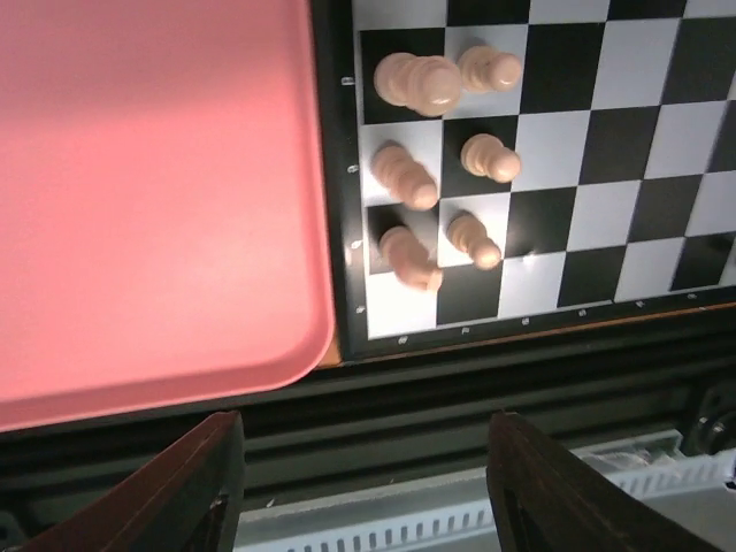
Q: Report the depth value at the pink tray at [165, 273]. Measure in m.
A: I'd say 0.19 m.
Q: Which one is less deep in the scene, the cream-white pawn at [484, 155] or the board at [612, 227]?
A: The cream-white pawn, it seems.
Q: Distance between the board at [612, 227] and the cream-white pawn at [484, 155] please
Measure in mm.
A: My estimate is 86 mm.
